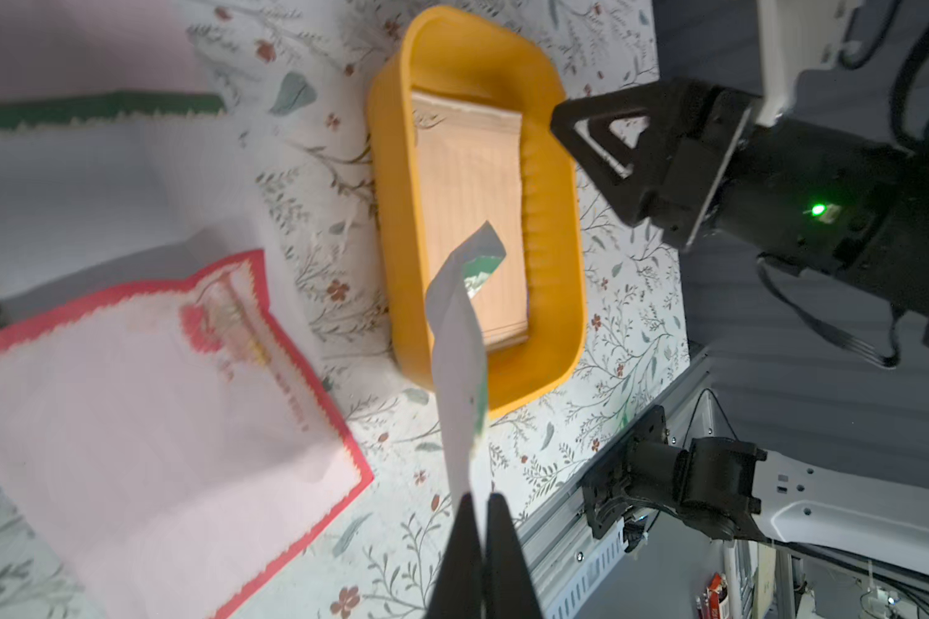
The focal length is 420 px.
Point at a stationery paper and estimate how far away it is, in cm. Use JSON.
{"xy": [145, 414], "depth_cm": 19.2}
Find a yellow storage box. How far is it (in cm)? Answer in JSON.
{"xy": [462, 58], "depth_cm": 29.6}
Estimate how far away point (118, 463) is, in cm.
18.7
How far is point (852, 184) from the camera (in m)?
0.167
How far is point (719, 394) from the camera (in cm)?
72.4
